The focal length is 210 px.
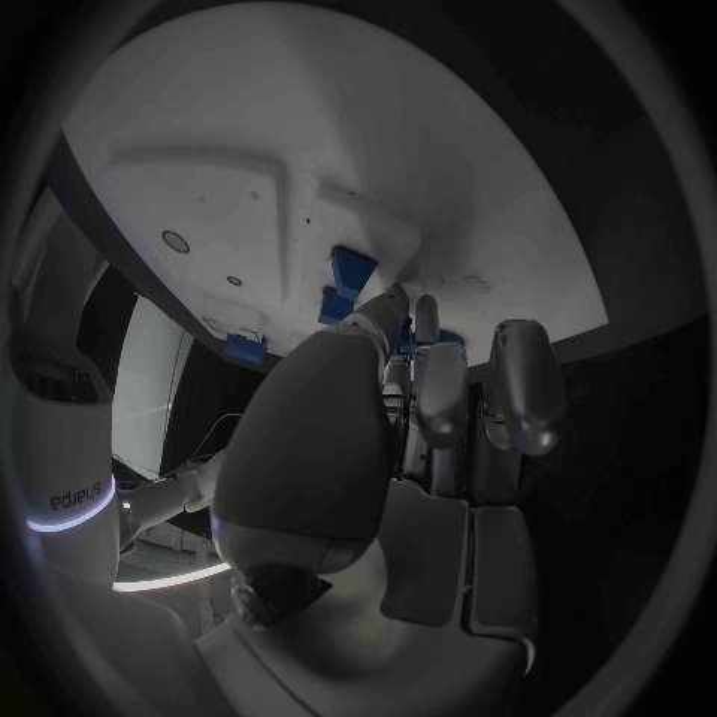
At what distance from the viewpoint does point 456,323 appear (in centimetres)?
14.0

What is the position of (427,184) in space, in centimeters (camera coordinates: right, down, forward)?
(2.5, -5.1, 6.0)

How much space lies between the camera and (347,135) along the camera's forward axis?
50mm

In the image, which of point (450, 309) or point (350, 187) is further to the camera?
point (450, 309)

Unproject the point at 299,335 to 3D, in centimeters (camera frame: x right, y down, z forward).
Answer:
(-7.1, -2.5, 23.2)

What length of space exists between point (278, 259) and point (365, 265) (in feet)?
0.164

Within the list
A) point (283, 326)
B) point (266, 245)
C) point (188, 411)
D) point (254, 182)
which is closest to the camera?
point (254, 182)

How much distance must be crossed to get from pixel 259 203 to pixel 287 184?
0.013 meters

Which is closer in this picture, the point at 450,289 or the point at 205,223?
the point at 205,223

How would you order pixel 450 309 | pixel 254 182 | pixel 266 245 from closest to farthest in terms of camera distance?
pixel 254 182, pixel 266 245, pixel 450 309

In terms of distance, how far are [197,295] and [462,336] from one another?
10.59 inches

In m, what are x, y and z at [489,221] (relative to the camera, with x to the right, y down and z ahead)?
(0.053, -0.046, 0.065)

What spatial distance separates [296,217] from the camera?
0.084 metres

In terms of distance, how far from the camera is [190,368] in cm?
132.4

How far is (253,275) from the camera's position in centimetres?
11.9

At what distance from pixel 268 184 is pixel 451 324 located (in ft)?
0.451

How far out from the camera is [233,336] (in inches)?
10.01

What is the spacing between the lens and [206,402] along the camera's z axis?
1.349 m

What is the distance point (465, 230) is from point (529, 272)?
0.044m

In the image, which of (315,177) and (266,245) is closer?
(315,177)

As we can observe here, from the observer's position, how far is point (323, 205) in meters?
0.067

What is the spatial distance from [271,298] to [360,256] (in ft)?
0.285

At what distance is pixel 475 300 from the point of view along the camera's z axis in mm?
112
